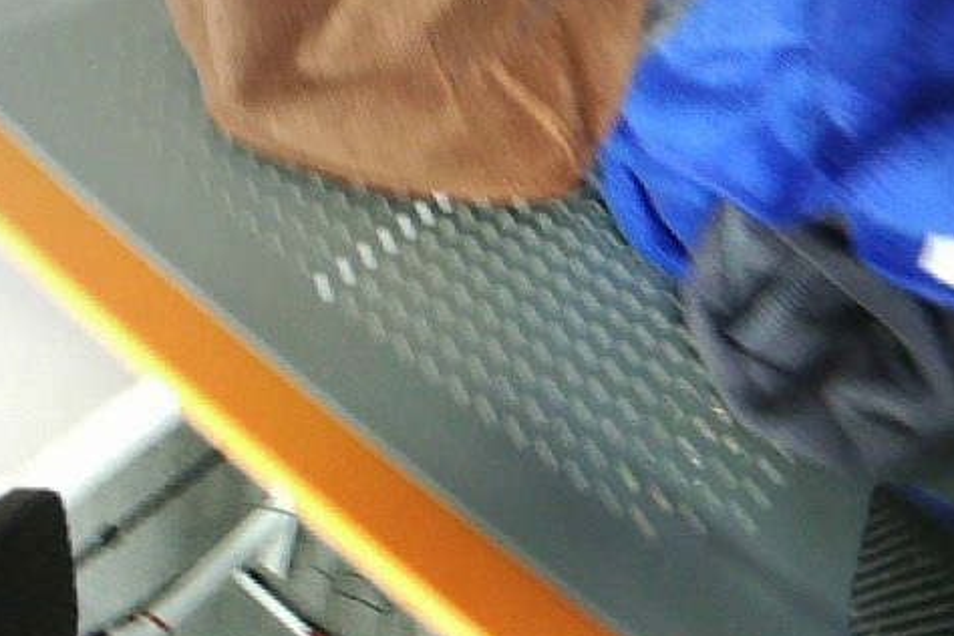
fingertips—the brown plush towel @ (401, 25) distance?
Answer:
about 17.7cm
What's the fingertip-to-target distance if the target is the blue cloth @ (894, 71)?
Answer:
about 17.6cm
